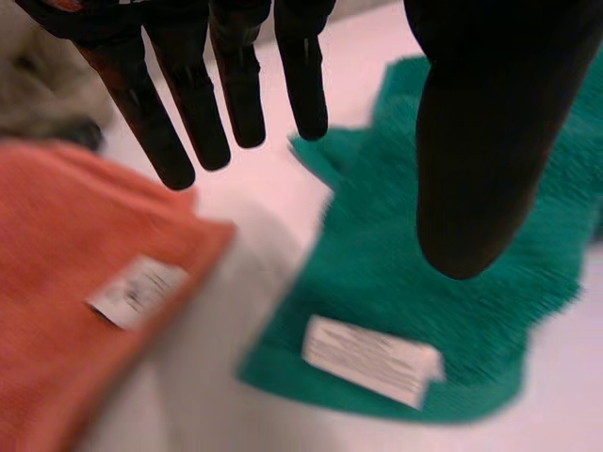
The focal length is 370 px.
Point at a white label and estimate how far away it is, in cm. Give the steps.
Position in the image: (372, 360)
Edge pixels: (306, 331), (431, 380)
Size in the image = √((431 − 306)² + (380 − 331)²) = 134 px
Actual size ≈ 6.2 cm
Depth = focal length × actual size ÷ size in the image = 370 × 6.2 ÷ 134 = 17.1 cm
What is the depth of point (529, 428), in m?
0.146
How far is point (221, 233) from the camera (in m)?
0.258
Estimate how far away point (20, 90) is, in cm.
38.5
